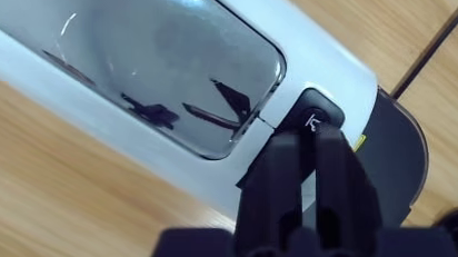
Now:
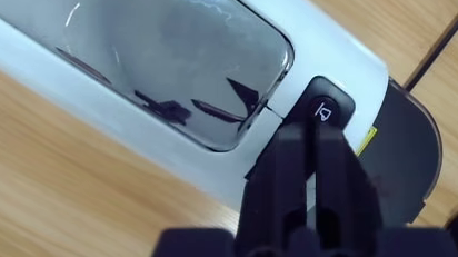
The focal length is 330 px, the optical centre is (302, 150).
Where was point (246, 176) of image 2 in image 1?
[237, 184]
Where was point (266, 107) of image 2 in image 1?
[258, 117]
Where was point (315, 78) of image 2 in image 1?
[306, 90]
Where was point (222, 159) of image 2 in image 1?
[214, 167]
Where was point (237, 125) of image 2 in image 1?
[229, 132]
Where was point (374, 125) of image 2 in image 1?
[363, 133]
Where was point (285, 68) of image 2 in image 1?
[277, 80]
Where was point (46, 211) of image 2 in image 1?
[32, 211]
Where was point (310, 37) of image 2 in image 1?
[302, 48]
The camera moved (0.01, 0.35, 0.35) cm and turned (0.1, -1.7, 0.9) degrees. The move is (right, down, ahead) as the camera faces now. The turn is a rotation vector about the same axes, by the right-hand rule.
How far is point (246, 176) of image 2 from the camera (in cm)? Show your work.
In image 1: (237, 184)
Lens distortion: small
Corrected for the turn = (237, 184) rotated by (-0.1, 1.7, -0.9) degrees = (248, 185)
Shift in y = 185 - 176 = 9 px, too small to triangulate
Depth by eye: about 12.5 cm
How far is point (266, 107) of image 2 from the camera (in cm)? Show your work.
In image 1: (258, 117)
Lens distortion: small
Corrected for the turn = (258, 117) rotated by (-0.1, 1.7, -0.9) degrees = (267, 118)
Shift in y = 118 - 107 = 11 px
Pixels from centre = 118 - 150 = -32 px
Depth = (focal length * move down - pixels from centre * move ahead) / shift = (330 * 0.35 - (-32) * 0.35) / 11 = (115.5 - (-11.2)) / 11 = 126.7 / 11 = 11.5 cm
